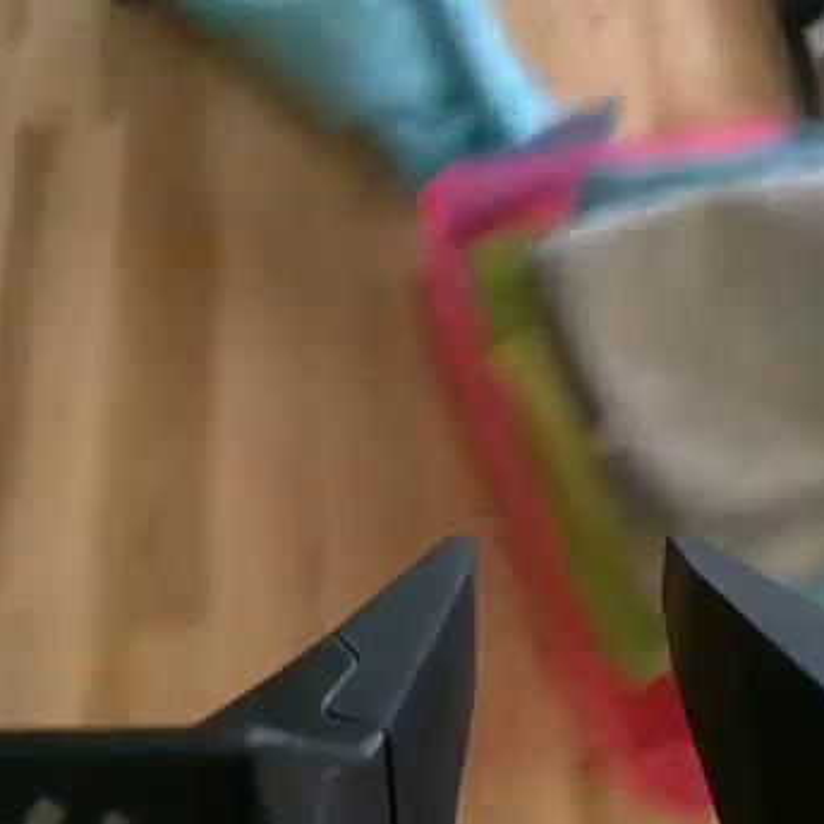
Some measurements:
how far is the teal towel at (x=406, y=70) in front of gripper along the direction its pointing 30.9 cm
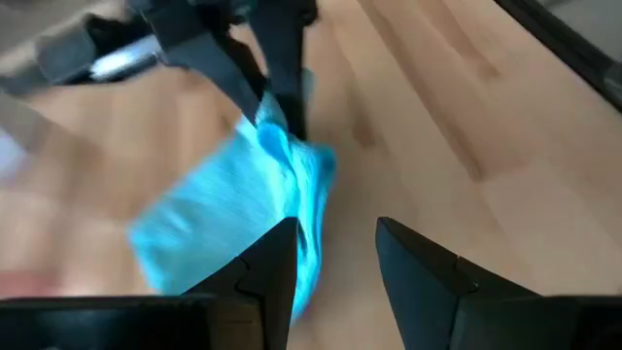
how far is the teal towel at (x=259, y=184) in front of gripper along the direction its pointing 13.6 cm
